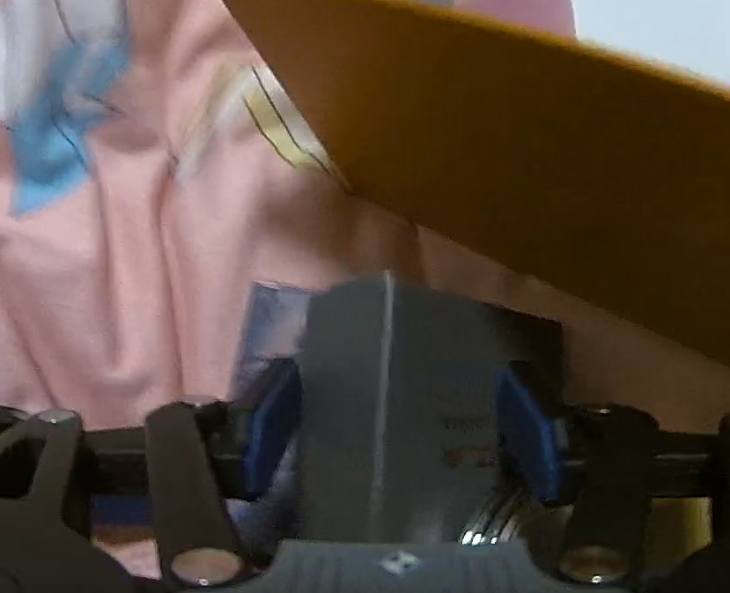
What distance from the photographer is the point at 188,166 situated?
9.38 inches

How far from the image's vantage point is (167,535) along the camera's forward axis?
0.214 feet

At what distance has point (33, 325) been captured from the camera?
0.654 ft

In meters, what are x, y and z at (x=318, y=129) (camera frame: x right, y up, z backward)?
(-0.015, 0.053, -0.208)

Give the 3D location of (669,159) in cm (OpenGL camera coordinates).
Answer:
(5.6, 2.4, -11.1)

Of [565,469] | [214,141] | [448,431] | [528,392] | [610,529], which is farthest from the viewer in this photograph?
[214,141]

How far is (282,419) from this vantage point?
0.12 metres

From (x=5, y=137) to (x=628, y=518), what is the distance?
228mm

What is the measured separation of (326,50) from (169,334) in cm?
11.2

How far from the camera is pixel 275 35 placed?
165 millimetres

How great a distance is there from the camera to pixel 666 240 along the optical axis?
13.7 cm

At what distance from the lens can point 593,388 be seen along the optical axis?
0.638ft

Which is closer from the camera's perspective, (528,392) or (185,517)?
(185,517)

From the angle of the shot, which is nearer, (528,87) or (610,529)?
(610,529)

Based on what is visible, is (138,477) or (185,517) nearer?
(185,517)

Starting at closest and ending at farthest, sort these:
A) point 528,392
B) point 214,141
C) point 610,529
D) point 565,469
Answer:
point 610,529 < point 565,469 < point 528,392 < point 214,141

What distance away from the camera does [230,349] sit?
21.9 centimetres

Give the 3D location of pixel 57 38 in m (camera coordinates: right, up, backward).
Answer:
(-0.115, 0.091, -0.211)

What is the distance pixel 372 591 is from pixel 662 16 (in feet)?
0.83

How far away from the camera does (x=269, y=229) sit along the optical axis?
23.3 cm

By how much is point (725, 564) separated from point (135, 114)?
23.6 centimetres

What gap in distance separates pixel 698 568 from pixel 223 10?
254 millimetres

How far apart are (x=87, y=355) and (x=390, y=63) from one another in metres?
0.14
